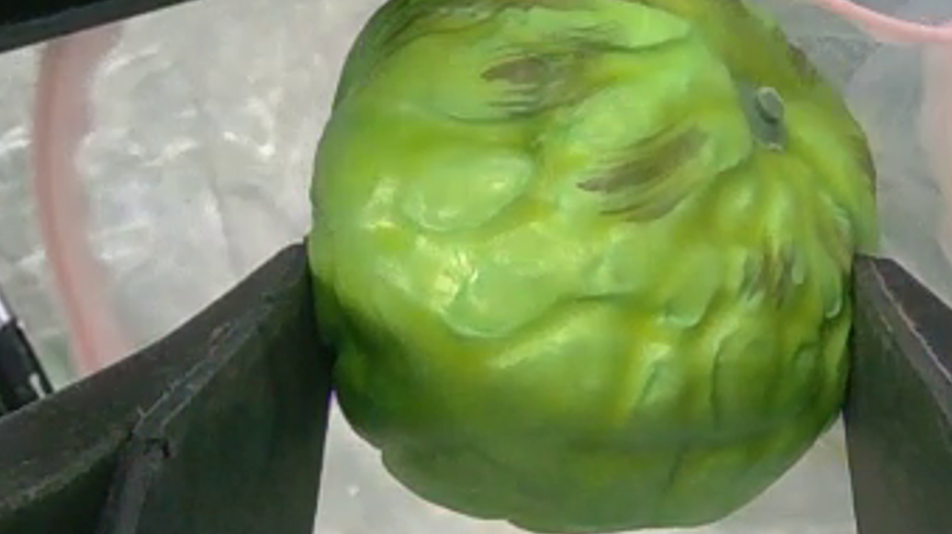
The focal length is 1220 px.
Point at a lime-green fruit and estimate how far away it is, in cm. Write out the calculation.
Pixel: (591, 158)
Opposite edges: (312, 183), (849, 289)
Span in the image = sqrt((849 - 312)**2 + (289 - 183)**2) = 547 px
Actual span ~ 5.9 cm
Depth = focal length * actual span / span in the image = 1220 * 5.9 / 547 = 13.2 cm
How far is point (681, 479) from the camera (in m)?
0.13
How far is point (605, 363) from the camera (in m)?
0.12
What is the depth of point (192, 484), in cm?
9.6
